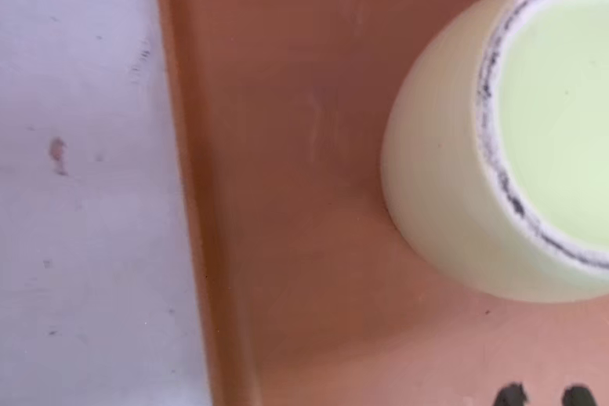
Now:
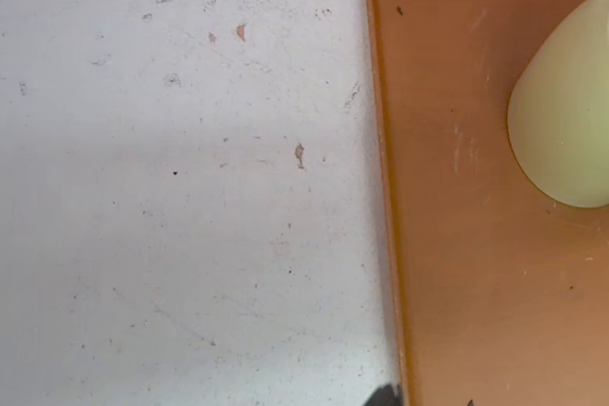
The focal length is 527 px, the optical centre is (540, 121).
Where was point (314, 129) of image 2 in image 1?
[81, 113]
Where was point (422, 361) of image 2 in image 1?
out of view
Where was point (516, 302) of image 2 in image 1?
[408, 340]
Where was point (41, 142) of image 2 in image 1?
out of view
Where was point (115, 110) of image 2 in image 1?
out of view
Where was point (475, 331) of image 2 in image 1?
[347, 386]
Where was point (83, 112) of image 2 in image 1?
out of view
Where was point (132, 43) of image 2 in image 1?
out of view
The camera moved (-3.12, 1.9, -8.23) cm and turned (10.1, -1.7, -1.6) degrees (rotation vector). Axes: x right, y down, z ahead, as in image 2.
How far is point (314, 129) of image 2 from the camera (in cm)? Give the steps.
Match in image 1: (81, 113)
Lens distortion: small
Without the rotation = (81, 113) rotated by (-10.1, 1.7, 1.6) degrees = (102, 193)
Shift in x = 102 − 314 = -212 px
Pixels from centre = 102 − 540 = -438 px
Depth = (focal length × move right − pixels from centre × move ahead) / shift = (527 × (-3.12) − (-438) × (-8.23)) / (-212) = (-1644.24 − 3604.74) / (-212) = -5248.98 / (-212) = 24.8 cm
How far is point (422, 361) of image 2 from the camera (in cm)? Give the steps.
Match in image 1: out of view, so can't triangulate
Depth by eye ≈ 23.0 cm
